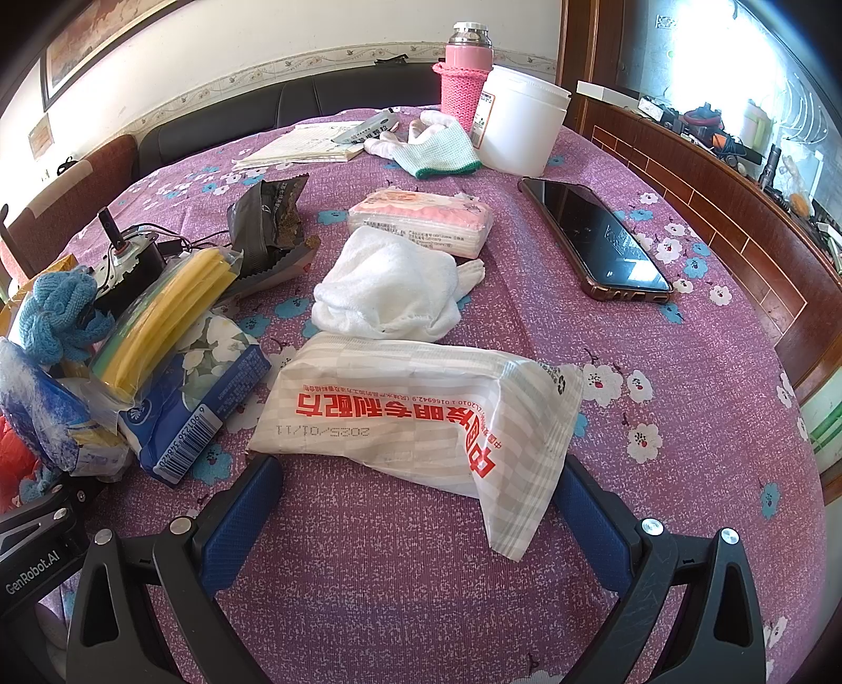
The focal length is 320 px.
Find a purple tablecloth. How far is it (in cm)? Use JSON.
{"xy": [658, 342], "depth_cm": 15.0}
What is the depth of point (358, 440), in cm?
10.7
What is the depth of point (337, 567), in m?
0.090
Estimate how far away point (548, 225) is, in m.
0.211
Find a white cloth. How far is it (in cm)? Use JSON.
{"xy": [390, 290], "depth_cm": 11.3}
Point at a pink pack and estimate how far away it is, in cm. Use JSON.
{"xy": [421, 221], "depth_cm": 16.7}
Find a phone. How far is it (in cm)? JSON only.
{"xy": [600, 237], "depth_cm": 19.8}
